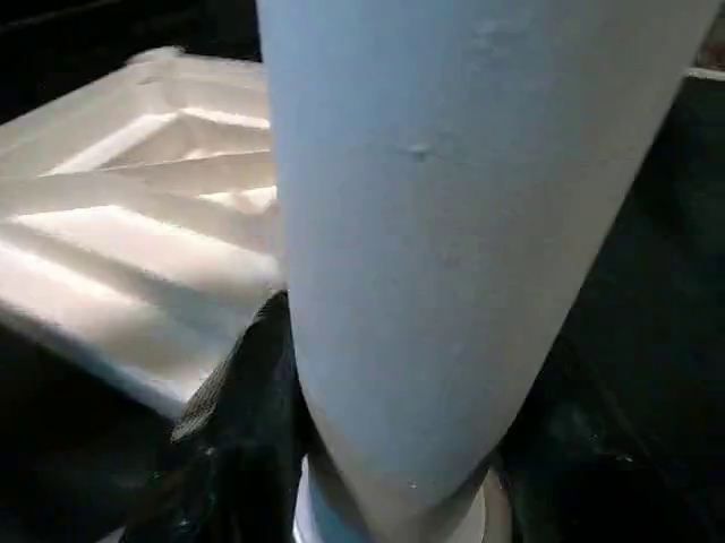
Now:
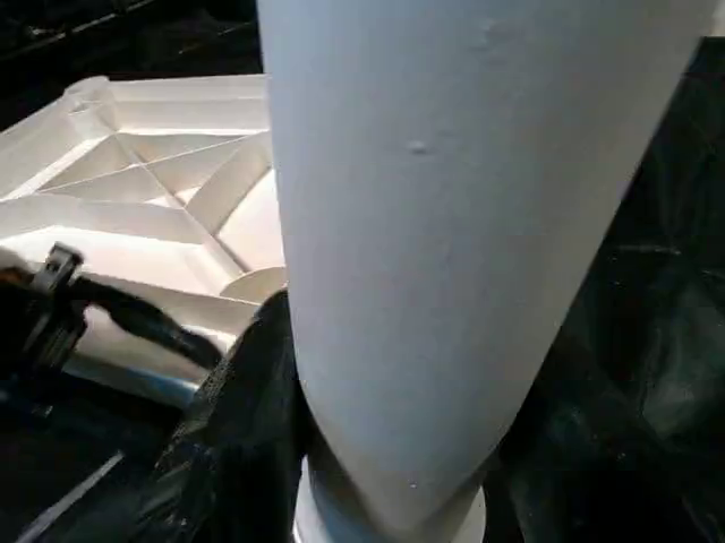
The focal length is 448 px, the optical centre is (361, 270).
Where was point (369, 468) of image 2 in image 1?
moved
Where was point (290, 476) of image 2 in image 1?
on the gripper
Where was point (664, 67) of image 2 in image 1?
on the gripper
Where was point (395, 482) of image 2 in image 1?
moved
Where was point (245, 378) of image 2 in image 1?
on the gripper
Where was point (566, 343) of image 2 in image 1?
on the gripper
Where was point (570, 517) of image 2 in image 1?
on the gripper
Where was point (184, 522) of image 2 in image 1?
on the gripper
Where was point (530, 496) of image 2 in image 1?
on the gripper
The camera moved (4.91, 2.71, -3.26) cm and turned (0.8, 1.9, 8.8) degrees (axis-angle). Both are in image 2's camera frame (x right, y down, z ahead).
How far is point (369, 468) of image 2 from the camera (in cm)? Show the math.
Same point in image 1: it moved, so can't triangulate
Depth ≈ 7.3 cm
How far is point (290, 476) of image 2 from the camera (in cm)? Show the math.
Same point in image 1: it moves with the camera, so can't triangulate
Depth ≈ 7.1 cm
